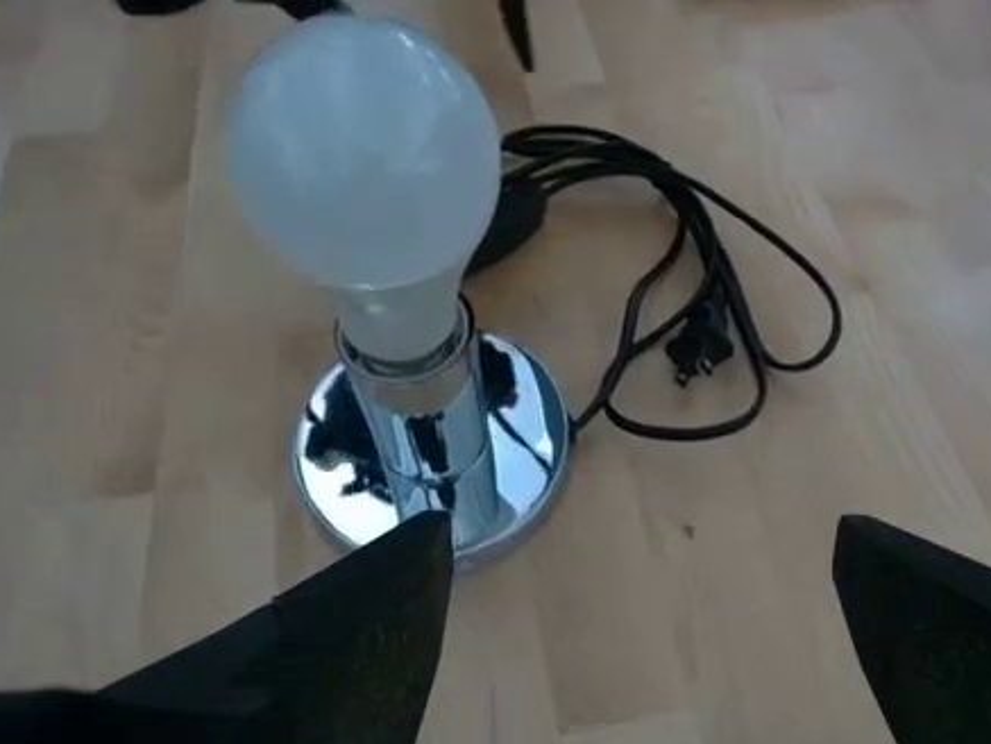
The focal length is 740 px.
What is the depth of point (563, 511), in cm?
26.9
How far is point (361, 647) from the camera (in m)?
0.074
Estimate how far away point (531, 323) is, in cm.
31.2
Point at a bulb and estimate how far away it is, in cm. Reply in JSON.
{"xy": [359, 132], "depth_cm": 12.8}
